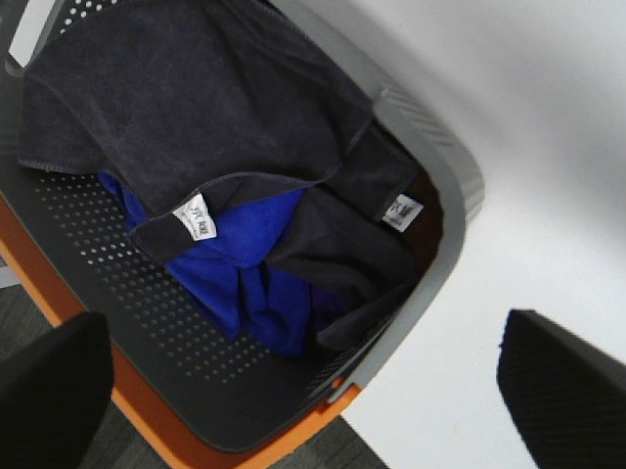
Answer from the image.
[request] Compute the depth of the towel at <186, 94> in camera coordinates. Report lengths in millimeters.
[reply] Around 380 mm.
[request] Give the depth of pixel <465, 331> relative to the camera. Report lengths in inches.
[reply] Around 16.8 in.
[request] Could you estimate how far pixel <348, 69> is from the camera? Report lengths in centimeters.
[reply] Around 25.9 cm.
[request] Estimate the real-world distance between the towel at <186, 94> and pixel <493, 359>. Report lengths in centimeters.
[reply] Around 32.2 cm.
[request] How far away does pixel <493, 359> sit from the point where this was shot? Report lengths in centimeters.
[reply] Around 42.0 cm.
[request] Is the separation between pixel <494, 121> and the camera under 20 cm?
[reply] No.
